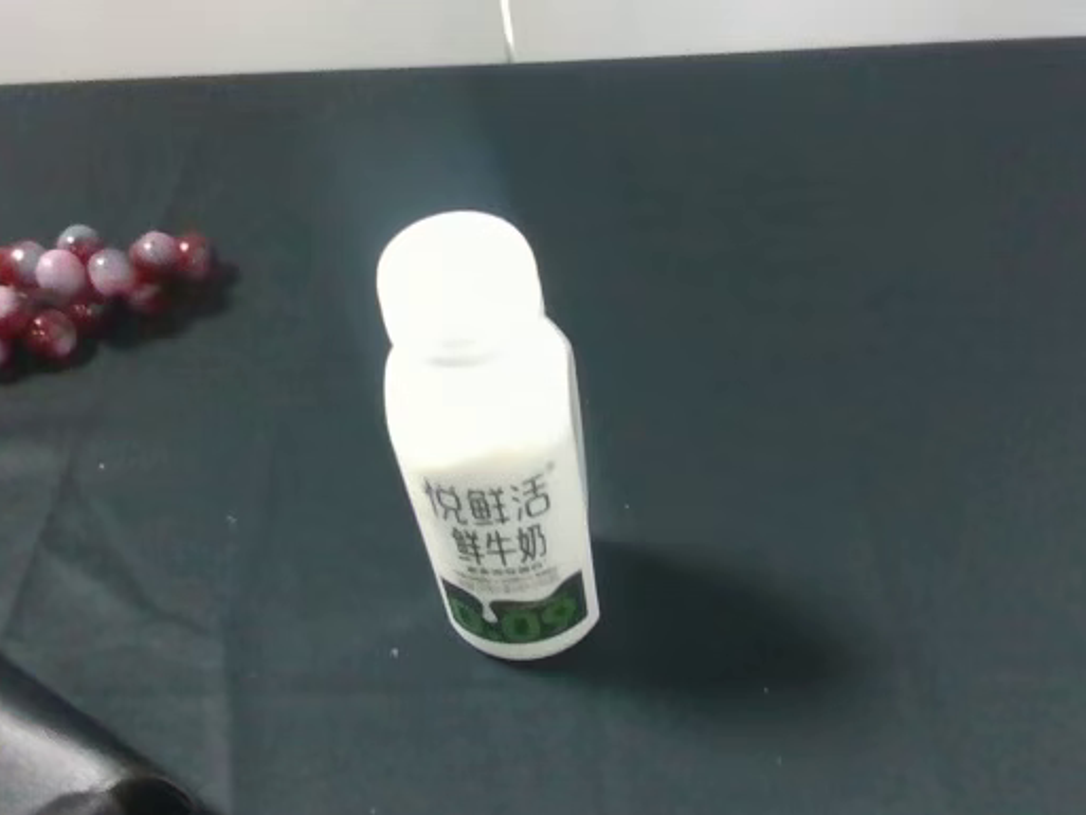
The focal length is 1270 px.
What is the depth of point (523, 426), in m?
0.340
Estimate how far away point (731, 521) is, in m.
0.457
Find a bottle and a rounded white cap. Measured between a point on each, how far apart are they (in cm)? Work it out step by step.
Bottle: at (481, 382), depth ≈ 33.4 cm
Rounded white cap: at (458, 280), depth ≈ 32.9 cm
Difference across the image ≈ 2.6 cm
Depth difference = 33.4 - 32.9 = 0.5 cm
Distance = √(difference across the image² + depth difference²) = √(2.6² + 0.5²) = 2.6 cm
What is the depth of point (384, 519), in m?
0.470
